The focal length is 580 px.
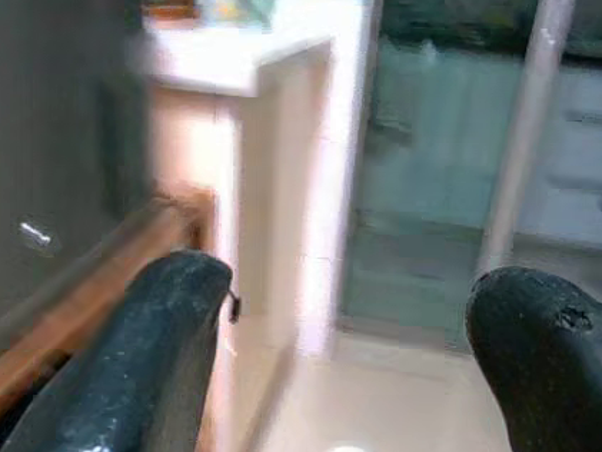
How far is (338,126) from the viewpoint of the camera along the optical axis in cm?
111.4

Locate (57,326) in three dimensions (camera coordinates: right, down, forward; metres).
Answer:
(-0.181, 0.075, 0.433)

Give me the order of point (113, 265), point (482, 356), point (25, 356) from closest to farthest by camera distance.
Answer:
point (482, 356) < point (25, 356) < point (113, 265)

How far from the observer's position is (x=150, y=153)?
0.578m

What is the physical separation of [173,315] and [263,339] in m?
0.907

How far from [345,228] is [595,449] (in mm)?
1142

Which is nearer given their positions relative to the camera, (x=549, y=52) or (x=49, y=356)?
(x=49, y=356)

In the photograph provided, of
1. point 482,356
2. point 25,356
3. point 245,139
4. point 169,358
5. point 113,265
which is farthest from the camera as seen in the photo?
point 245,139

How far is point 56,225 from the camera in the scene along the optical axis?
42.6 centimetres

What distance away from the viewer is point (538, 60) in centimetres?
112.3

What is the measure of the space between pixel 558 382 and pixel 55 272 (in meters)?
0.419

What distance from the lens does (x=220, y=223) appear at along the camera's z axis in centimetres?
70.6

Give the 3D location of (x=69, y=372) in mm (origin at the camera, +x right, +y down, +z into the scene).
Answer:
(-26, 16, 65)

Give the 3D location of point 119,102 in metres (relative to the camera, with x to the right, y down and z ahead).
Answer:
(-0.154, -0.105, 0.494)

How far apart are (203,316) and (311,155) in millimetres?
1010

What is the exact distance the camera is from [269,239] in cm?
89.8

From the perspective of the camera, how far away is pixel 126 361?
0.212 ft

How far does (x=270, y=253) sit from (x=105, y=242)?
436 mm

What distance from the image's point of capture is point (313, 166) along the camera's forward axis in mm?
1128

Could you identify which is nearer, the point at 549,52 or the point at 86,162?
the point at 86,162

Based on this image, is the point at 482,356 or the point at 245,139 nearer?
the point at 482,356

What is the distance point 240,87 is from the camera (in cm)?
64.7
